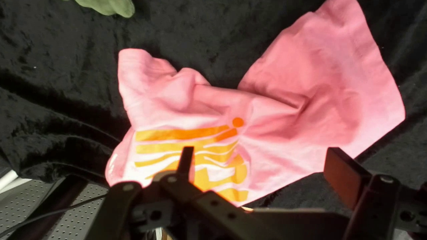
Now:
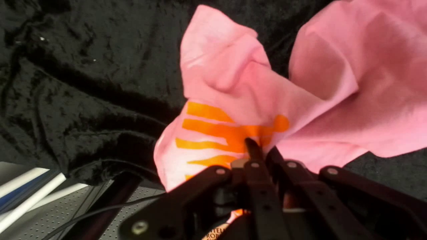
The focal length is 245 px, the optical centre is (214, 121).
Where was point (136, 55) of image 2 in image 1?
[76, 64]
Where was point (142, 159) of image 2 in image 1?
[88, 162]
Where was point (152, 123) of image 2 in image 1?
[96, 131]
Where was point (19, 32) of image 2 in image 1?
out of view
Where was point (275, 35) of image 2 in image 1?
[205, 55]
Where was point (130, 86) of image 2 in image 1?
[73, 93]
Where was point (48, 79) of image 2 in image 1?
out of view
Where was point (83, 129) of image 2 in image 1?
[29, 132]
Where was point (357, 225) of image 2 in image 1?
on the gripper
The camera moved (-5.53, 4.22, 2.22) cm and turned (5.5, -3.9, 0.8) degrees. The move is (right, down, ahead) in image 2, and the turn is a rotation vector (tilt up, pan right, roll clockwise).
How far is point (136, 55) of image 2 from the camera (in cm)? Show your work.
Match in image 1: (76, 64)
Lens distortion: small
Without the rotation = (76, 64) rotated by (-5.5, 3.9, -0.8) degrees = (99, 92)
Shift in x = 99 - 136 = -37 px
Pixels from centre = 99 - 214 = -115 px
Depth = (focal length * move right - pixels from centre * move ahead) / shift = (245 * (-5.53) - (-115) * 2.22) / (-37) = (-1354.85 - (-255.3)) / (-37) = -1099.55 / (-37) = 29.7 cm
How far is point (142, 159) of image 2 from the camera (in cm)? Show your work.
Match in image 1: (88, 162)
Lens distortion: small
Without the rotation = (88, 162) rotated by (-5.5, 3.9, -0.8) degrees = (107, 187)
Shift in x = 107 - 142 = -35 px
Pixels from centre = 107 - 214 = -107 px
Depth = (focal length * move right - pixels from centre * move ahead) / shift = (245 * (-5.53) - (-107) * 2.22) / (-35) = (-1354.85 - (-237.54)) / (-35) = -1117.31 / (-35) = 31.9 cm
